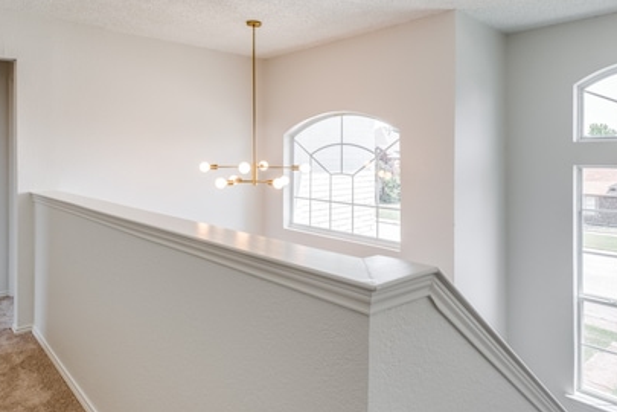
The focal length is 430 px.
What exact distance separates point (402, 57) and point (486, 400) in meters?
3.13

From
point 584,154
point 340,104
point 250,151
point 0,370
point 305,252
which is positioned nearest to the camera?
point 305,252

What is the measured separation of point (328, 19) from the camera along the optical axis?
3592 mm

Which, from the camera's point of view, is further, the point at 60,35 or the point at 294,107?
the point at 294,107

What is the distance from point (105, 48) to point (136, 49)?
0.30 meters

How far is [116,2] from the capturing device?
3.18 m

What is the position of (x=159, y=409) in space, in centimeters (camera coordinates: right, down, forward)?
(-58, 78, 173)

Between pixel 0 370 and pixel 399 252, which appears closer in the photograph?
pixel 0 370

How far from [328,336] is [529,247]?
11.5ft

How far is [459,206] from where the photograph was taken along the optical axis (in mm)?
3489

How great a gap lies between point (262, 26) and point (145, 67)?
130 centimetres

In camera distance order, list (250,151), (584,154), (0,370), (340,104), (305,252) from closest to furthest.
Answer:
1. (305,252)
2. (0,370)
3. (584,154)
4. (340,104)
5. (250,151)

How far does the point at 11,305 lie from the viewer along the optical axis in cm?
411

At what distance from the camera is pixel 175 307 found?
61.9 inches

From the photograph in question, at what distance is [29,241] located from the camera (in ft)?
11.5

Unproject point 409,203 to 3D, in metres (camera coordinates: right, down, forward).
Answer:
(0.89, -0.04, 3.79)

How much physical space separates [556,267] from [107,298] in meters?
3.51

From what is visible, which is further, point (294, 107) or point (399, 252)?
point (294, 107)

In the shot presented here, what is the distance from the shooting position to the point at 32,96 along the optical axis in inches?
137

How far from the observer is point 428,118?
11.7ft

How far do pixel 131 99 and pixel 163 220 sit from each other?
286cm

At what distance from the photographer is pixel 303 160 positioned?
507 centimetres

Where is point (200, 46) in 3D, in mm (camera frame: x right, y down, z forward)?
(-1185, -1751, 4504)
